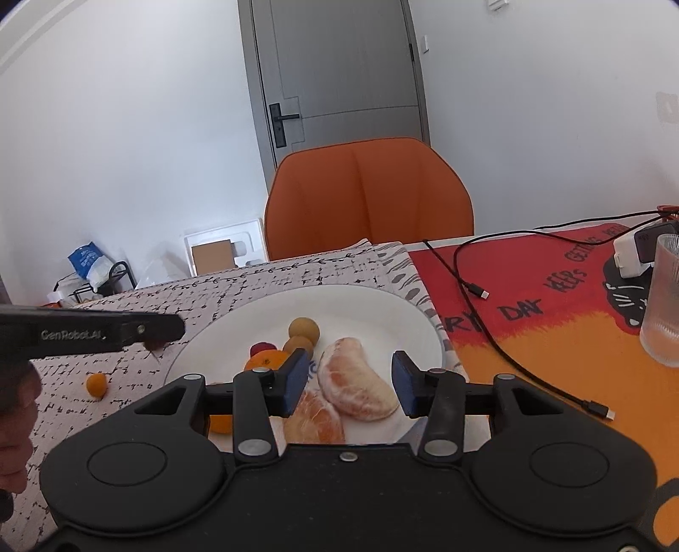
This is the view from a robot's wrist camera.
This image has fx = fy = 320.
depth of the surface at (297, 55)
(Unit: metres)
1.295
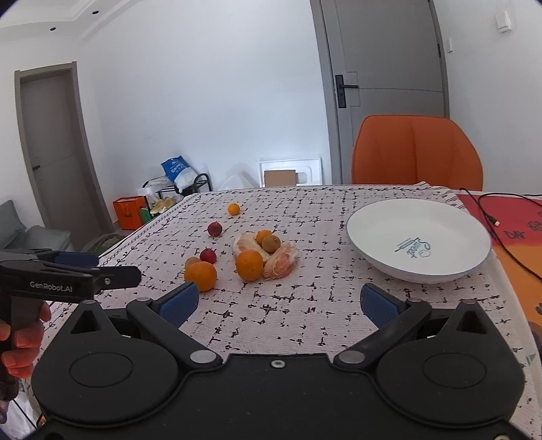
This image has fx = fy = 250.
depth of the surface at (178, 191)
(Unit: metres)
2.030
